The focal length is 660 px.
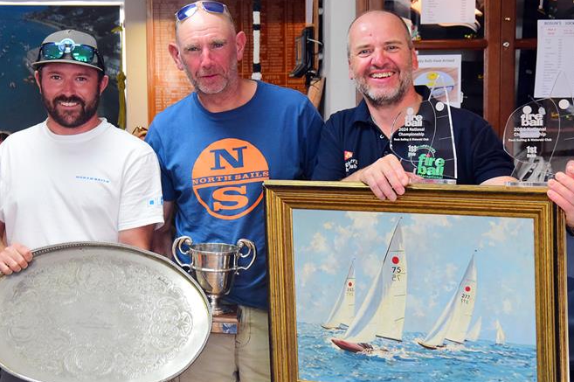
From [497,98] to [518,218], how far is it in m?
1.85

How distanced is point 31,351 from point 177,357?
38cm

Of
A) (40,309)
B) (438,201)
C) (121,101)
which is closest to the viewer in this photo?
(438,201)

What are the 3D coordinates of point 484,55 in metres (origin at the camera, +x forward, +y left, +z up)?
(3.13, -0.93, 0.64)

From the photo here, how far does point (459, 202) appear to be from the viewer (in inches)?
57.1

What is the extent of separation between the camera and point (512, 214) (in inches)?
55.9

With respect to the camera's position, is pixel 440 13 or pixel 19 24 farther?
pixel 19 24

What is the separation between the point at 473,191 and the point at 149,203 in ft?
2.88

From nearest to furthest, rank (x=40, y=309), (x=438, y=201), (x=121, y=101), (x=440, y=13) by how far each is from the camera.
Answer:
(x=438, y=201) → (x=40, y=309) → (x=440, y=13) → (x=121, y=101)

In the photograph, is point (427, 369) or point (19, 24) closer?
point (427, 369)

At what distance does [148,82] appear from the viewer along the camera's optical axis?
5.86 m

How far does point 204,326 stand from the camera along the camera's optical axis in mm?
1728

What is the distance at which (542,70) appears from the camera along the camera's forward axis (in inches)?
124

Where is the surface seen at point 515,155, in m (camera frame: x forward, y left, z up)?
(1.57, -0.54, 0.08)

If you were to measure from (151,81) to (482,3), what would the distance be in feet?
11.3

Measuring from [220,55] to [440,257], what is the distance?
85 centimetres

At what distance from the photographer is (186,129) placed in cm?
197

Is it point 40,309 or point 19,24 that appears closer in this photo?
point 40,309

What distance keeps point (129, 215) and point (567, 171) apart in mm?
1107

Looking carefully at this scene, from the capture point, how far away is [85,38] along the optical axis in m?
1.82

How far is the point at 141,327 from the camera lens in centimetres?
173

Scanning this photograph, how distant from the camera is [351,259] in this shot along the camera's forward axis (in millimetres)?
1566

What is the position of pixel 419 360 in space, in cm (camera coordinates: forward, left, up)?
(151, -30, -39)
